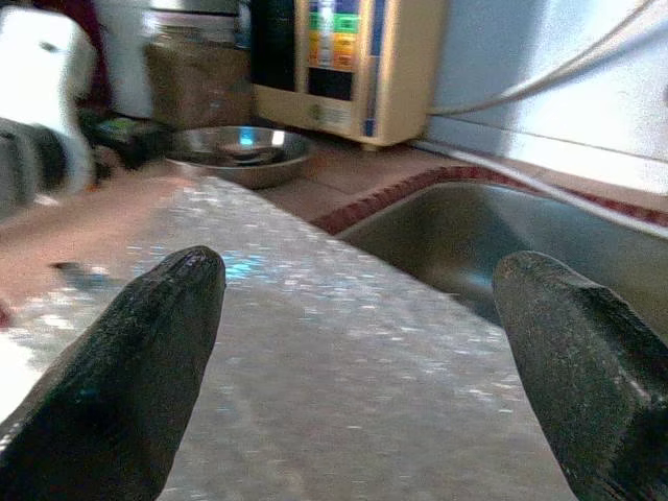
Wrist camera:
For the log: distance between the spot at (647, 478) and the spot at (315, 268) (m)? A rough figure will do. approx 0.17 m
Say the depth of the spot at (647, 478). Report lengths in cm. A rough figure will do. I'd say 6 cm.
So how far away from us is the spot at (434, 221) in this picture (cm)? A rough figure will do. That's 51 cm.
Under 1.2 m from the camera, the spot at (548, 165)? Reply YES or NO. YES
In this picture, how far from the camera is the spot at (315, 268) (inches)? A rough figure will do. Somewhere near 9 in.
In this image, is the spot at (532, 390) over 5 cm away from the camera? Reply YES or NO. YES
